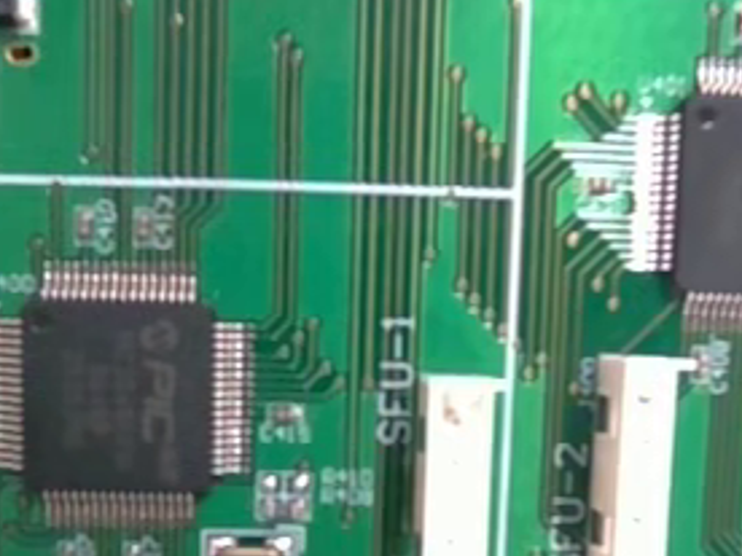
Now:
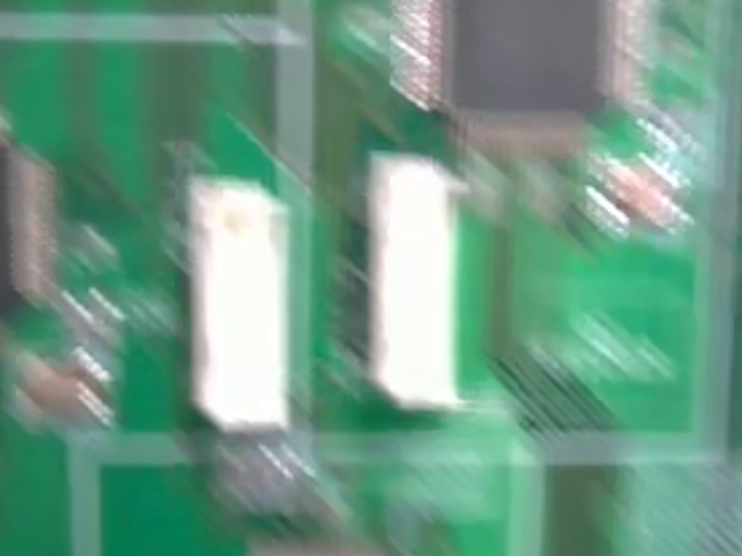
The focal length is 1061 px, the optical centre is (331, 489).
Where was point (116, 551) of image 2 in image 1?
out of view
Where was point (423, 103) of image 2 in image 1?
[652, 275]
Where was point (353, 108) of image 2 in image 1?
[577, 279]
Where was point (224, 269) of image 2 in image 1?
[442, 457]
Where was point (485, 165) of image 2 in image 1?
[715, 341]
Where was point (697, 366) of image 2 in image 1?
out of view
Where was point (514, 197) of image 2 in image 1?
out of view
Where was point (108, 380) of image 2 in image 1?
out of view
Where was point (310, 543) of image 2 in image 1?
out of view
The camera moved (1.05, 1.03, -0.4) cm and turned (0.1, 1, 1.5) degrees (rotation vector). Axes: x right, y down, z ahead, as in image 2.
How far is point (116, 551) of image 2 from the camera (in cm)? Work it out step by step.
Match in image 1: out of view, so can't triangulate
Estimated depth ≈ 6.3 cm
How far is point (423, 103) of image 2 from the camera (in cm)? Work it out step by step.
Match in image 1: (652, 275)
Lens distortion: small
With the camera's turn undone = (652, 275) rotated by (-0.1, -1, -1.5) degrees = (626, 270)
Parallax in x = 626 - 423 = 203 px
Pixels from centre = 626 - 331 = 295 px
Depth = (focal length · move right - pixels from centre · move ahead) / parallax = (1061 · 1.05 - 295 · (-0.4)) / 203 = (1114.05 - (-118)) / 203 = 1232.05 / 203 = 6.1 cm
